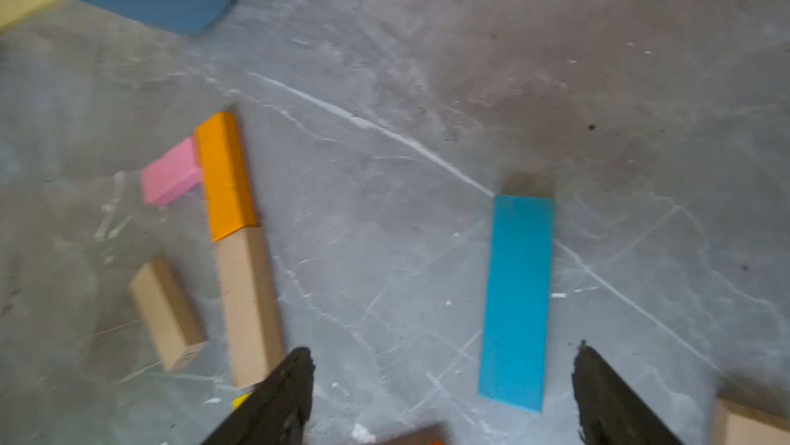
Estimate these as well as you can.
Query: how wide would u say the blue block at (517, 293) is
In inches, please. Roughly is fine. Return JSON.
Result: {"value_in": 1}
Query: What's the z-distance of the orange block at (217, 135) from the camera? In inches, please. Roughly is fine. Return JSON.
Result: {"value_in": 10}
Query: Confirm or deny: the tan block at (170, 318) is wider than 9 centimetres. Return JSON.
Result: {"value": false}
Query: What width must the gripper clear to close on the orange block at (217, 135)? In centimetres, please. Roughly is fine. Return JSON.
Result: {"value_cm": 3}
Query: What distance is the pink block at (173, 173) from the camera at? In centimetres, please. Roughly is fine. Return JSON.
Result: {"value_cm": 27}
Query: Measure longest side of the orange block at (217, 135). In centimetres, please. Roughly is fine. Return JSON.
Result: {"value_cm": 9}
